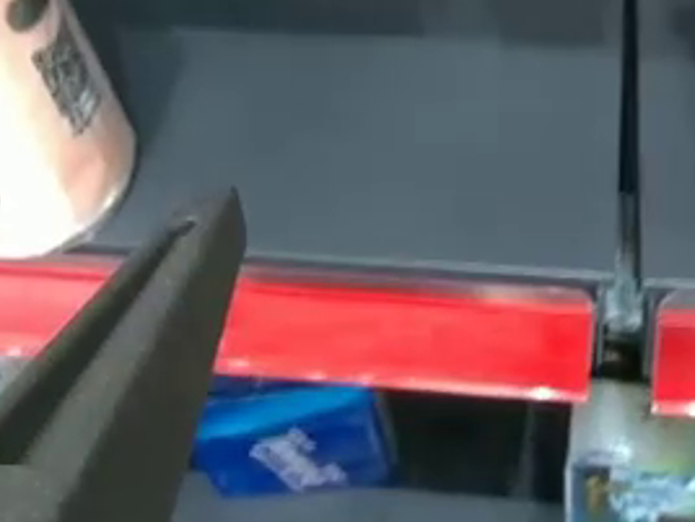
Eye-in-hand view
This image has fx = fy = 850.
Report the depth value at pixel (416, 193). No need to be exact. 13 in.
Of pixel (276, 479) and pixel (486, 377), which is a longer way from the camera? pixel (276, 479)
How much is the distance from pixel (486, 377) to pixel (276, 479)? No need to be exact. I get 16 in.
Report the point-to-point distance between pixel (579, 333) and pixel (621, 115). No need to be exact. About 4 in apart.
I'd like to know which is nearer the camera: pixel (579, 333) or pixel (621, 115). The nearer one is pixel (579, 333).
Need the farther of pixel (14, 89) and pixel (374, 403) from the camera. I think pixel (374, 403).
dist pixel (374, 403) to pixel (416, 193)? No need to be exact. Around 12 in, point to point.
